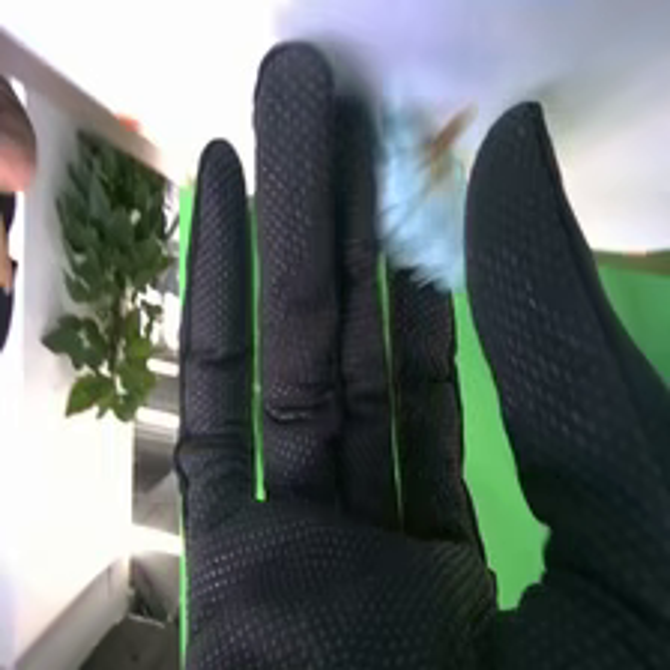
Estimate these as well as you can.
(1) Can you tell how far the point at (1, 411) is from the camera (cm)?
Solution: About 204.4cm.
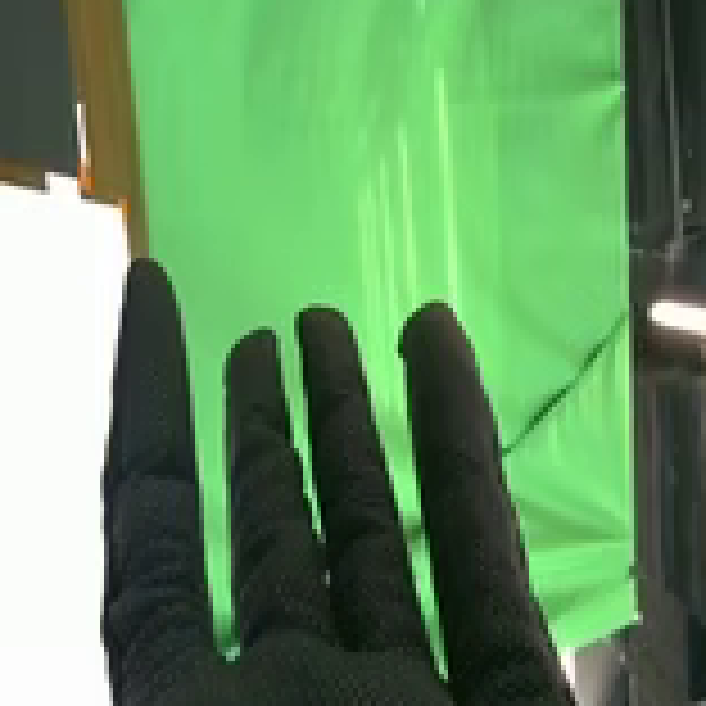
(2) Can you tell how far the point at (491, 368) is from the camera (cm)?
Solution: About 139.4cm.
